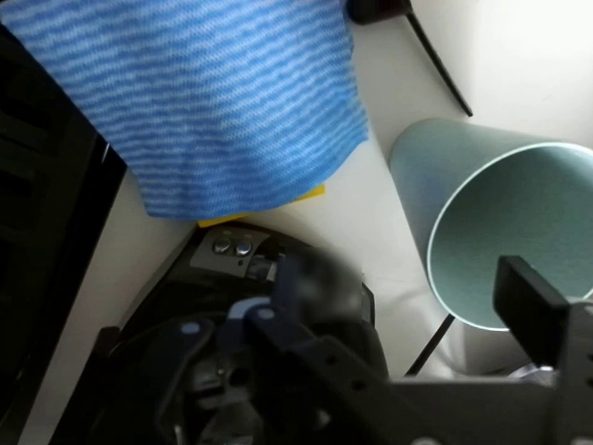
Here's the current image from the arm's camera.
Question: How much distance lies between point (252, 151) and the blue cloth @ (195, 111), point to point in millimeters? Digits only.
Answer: 35

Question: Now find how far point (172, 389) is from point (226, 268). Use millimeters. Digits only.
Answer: 195

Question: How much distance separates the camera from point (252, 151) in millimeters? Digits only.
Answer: 240

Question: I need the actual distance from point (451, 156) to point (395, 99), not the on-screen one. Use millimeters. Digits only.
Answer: 103

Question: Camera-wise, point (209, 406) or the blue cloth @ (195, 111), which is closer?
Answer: point (209, 406)

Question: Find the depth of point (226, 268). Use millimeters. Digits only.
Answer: 286

